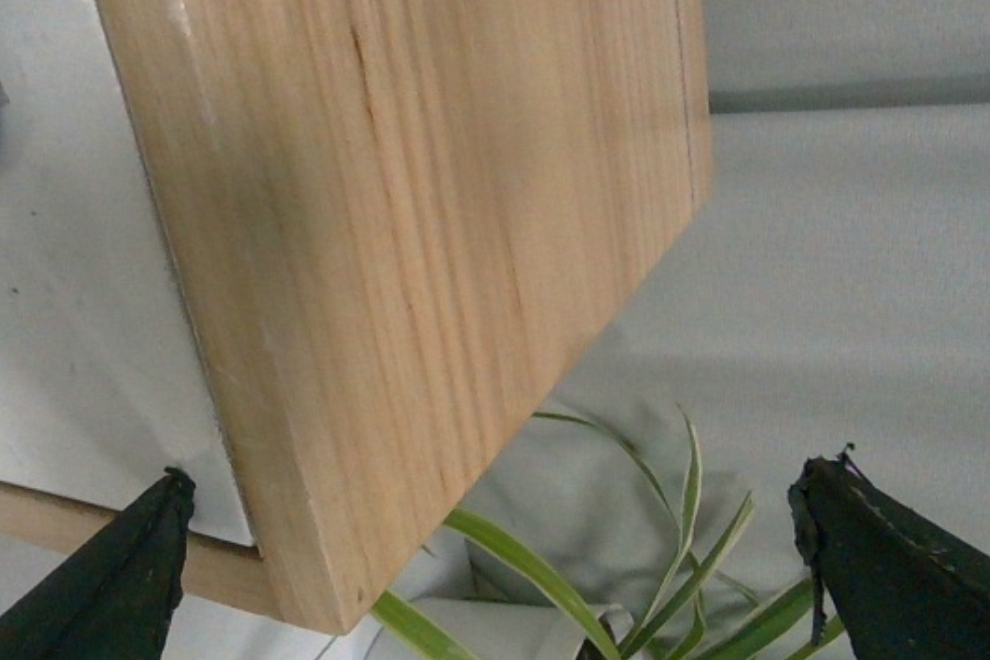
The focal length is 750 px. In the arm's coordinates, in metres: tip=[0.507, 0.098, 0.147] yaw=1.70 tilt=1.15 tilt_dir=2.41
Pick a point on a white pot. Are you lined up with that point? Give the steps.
White pot: pixel (590, 647)
Where the gripper would land if lowered vertically: (415, 481)
Gap right in the picture: about 0.321 m
Gap up in the picture: about -0.119 m
Picture right, in the arm's axes = (cos(yaw), sin(yaw)) = (cos(1.70), sin(1.70)) = (-0.129, 0.992)
Picture up, in the arm's axes = (-sin(yaw), cos(yaw)) = (-0.992, -0.129)
Move = gap right * picture right + gap up * picture up = 0.321 * (-0.129, 0.992) + (-0.119) * (-0.992, -0.129) = (0.077, 0.334) m
Target = tip + move = (0.507, 0.098) + (0.077, 0.334) = (0.584, 0.432) m
Distance to move = sqrt(0.077^2 + 0.334^2) = 0.343 m
Lined up (within 0.02 m)? 0.343 >= 0.02, so no
